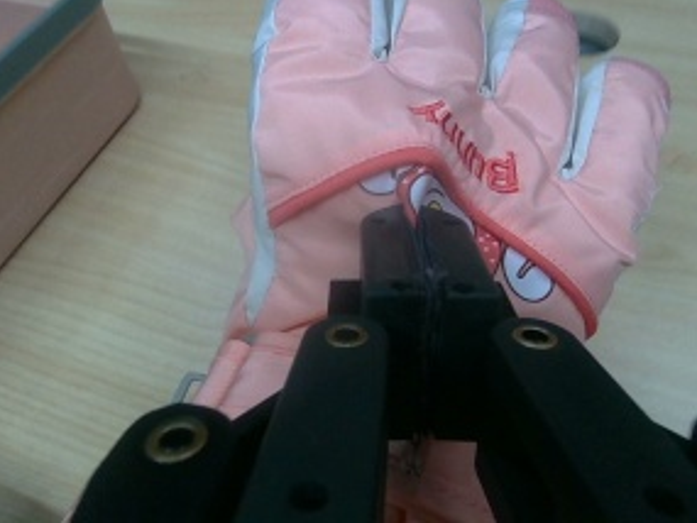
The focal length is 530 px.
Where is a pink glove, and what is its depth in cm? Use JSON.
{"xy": [419, 113], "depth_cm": 11.9}
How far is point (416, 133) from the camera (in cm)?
11.6
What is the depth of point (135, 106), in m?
0.348
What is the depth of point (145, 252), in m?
0.282
